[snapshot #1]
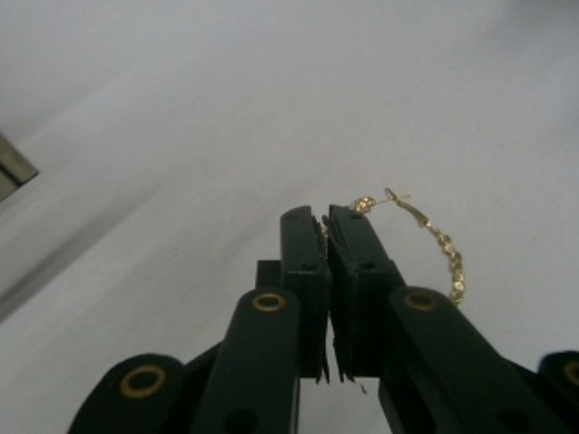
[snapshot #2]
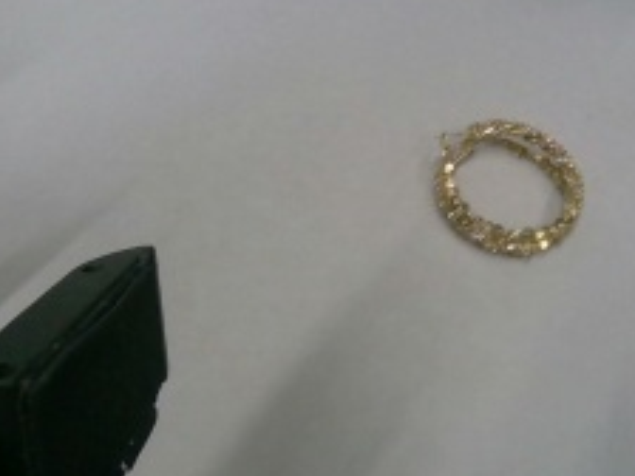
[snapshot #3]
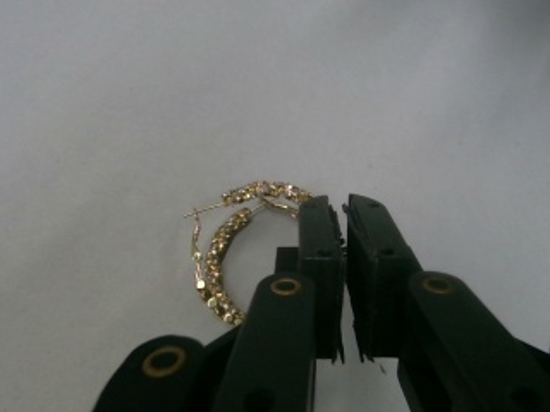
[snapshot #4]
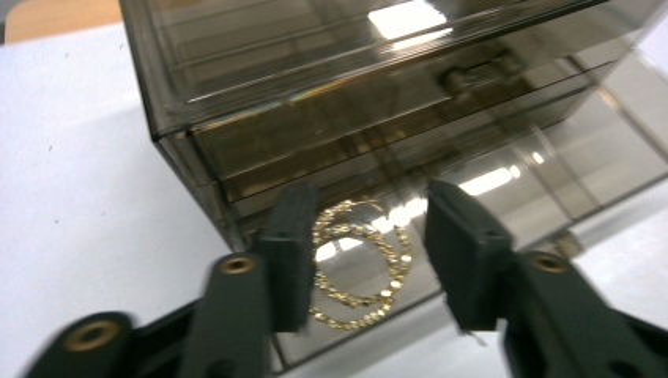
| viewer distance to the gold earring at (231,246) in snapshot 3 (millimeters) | 123 |
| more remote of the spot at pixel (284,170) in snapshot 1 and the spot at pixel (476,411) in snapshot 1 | spot at pixel (284,170) in snapshot 1 |
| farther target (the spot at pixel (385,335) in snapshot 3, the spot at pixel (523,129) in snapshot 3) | spot at pixel (523,129) in snapshot 3 |
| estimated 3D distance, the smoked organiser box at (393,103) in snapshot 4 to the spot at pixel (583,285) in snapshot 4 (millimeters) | 90 |
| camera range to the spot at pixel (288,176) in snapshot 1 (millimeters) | 171 |
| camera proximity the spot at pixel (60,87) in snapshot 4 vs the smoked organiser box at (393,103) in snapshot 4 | smoked organiser box at (393,103) in snapshot 4 |
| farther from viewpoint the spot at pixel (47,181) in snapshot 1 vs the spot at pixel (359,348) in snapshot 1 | spot at pixel (47,181) in snapshot 1 |
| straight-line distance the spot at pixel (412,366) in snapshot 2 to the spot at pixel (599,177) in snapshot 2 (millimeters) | 92 |
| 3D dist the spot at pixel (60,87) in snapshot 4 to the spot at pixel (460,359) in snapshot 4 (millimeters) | 310 |
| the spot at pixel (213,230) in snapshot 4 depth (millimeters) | 193 |
